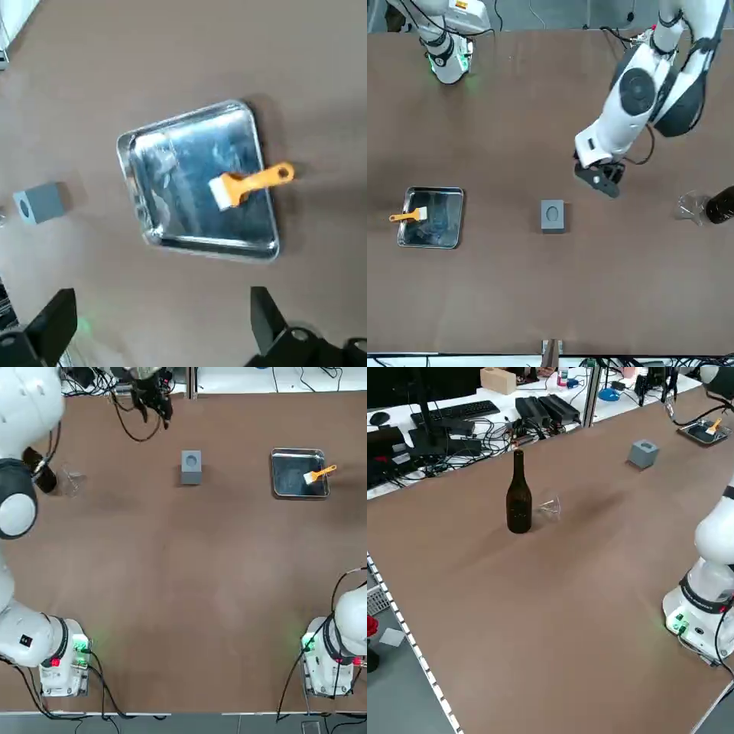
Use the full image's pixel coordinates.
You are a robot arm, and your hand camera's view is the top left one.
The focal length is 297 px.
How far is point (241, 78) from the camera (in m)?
0.34
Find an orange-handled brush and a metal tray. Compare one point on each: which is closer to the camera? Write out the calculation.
Orange-handled brush: at (250, 183), depth ~ 35.2 cm
Metal tray: at (165, 222), depth ~ 51.6 cm
Compare the depths: 35.2 < 51.6
Closer to the camera: orange-handled brush
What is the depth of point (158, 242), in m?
0.52
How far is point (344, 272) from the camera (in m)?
0.33
